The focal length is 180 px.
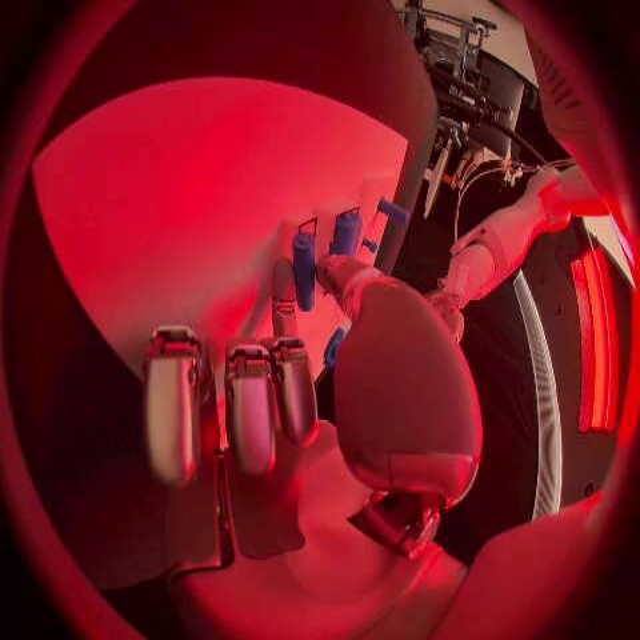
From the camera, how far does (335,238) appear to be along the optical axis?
13.8 cm

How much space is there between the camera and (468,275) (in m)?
0.283

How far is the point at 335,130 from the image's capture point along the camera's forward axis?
105mm

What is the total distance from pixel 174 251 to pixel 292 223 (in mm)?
72

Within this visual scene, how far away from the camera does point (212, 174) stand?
0.062m

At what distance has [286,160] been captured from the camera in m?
0.090

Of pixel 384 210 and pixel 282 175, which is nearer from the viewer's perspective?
pixel 282 175

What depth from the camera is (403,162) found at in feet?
0.826

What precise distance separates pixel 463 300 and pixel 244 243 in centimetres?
40.0

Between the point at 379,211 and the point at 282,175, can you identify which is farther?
the point at 379,211

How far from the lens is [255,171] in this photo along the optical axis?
7.9 centimetres

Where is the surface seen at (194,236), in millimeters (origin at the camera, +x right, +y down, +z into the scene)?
(-57, -31, 69)

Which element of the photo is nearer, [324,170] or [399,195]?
[324,170]

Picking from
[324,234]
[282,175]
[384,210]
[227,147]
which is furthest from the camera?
[384,210]

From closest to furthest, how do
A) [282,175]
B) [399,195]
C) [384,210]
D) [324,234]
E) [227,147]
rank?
[227,147] < [282,175] < [324,234] < [384,210] < [399,195]

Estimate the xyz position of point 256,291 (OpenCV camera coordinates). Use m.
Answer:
(-0.042, -0.016, 0.123)

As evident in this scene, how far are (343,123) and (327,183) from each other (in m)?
0.043

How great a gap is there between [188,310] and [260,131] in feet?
0.276

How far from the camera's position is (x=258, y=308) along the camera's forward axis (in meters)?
0.132

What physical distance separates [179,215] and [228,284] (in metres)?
0.045

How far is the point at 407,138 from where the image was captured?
0.219 meters

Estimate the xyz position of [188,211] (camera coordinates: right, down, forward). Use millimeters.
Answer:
(-56, -38, 62)

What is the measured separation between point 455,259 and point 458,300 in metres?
0.075
